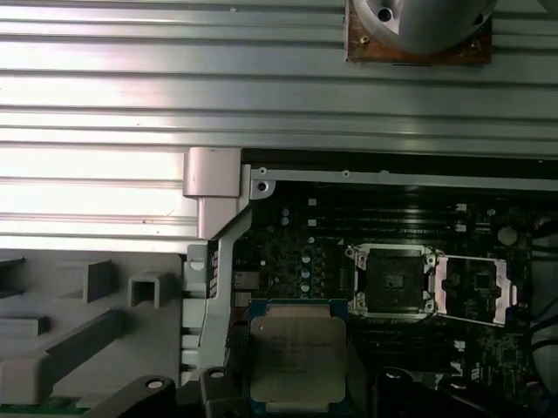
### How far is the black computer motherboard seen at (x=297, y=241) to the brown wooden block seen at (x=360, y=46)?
22.2 cm.

